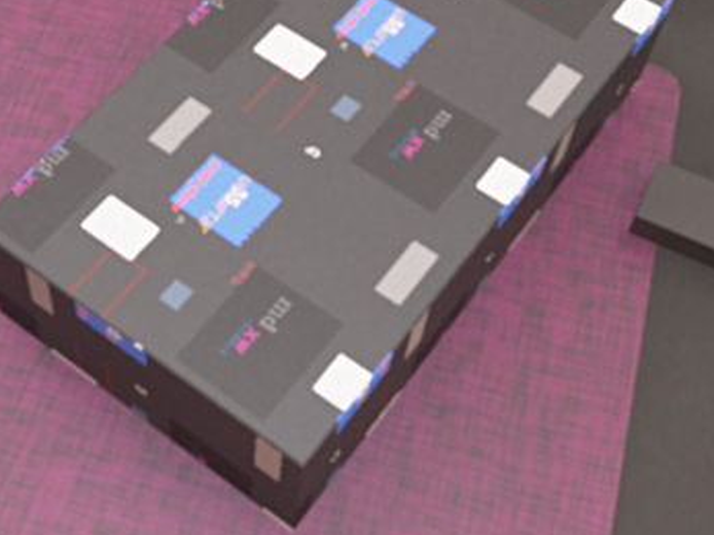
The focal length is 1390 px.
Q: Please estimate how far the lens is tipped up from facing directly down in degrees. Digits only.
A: 30
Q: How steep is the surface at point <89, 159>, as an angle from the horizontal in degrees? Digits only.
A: 0
